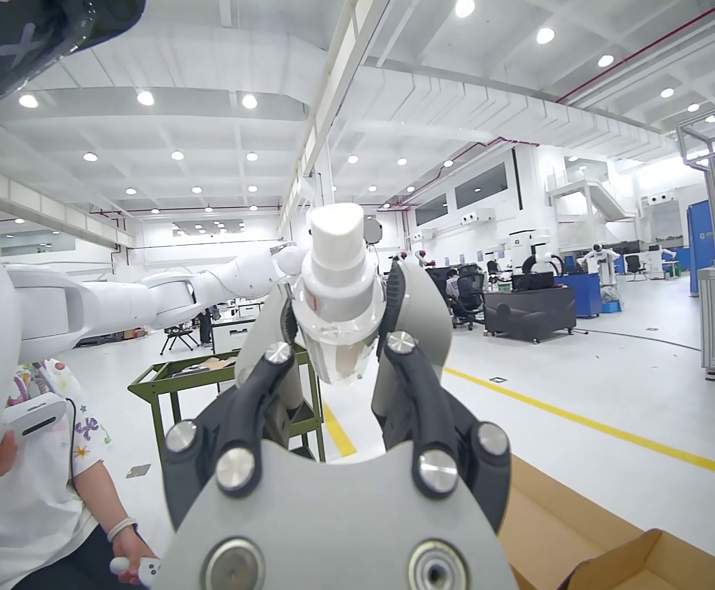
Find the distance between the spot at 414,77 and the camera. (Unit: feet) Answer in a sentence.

The depth of the spot at 414,77 is 12.1 ft.

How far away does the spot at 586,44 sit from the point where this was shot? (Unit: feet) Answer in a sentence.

From where the picture was taken, the spot at 586,44 is about 11.3 ft away.

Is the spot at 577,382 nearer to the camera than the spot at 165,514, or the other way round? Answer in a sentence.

In the depth comparison of the spot at 165,514 and the spot at 577,382, the closer one is the spot at 165,514.

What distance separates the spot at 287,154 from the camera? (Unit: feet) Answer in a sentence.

The distance from the camera to the spot at 287,154 is 18.3 ft.

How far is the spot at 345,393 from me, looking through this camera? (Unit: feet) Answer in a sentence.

The depth of the spot at 345,393 is 8.3 ft.

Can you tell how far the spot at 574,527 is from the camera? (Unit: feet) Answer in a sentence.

Measured from the camera, the spot at 574,527 is 1.5 ft away.

